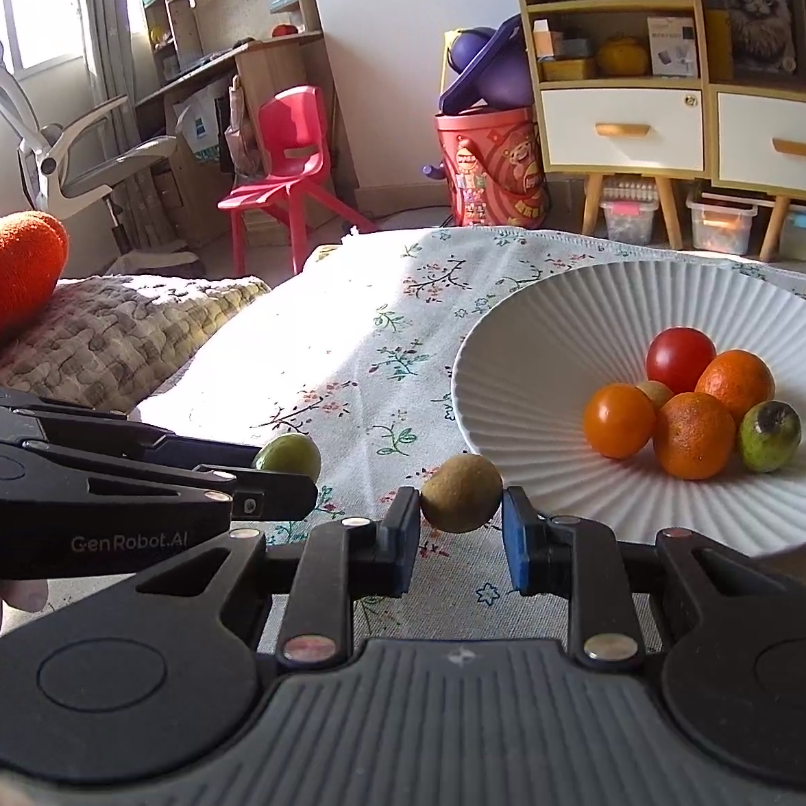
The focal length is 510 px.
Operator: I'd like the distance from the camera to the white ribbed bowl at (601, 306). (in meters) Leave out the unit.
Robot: 0.29
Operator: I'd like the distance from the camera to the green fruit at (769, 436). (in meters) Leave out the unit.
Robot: 0.17
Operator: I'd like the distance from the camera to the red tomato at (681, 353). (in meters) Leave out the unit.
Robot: 0.23
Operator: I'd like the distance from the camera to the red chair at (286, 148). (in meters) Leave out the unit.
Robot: 1.39
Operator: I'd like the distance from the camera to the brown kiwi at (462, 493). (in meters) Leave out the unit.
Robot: 0.13
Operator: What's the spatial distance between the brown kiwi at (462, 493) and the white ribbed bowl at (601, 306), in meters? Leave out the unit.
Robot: 0.19
